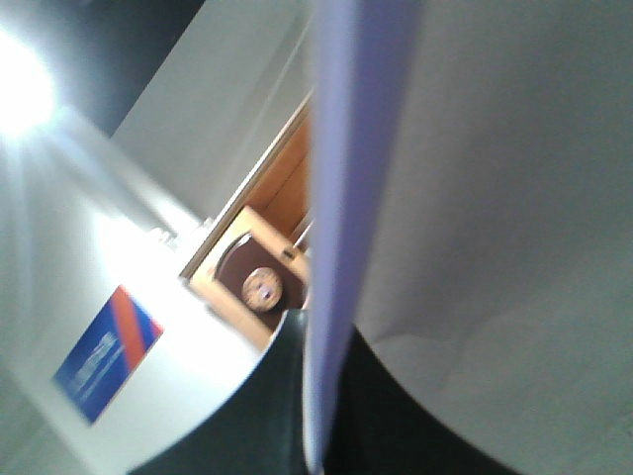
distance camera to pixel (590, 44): 0.36 m.
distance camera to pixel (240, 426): 0.07 m.
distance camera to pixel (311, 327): 0.11 m.
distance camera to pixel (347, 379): 0.09 m.
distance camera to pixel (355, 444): 0.07 m.
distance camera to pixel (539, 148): 0.41 m.
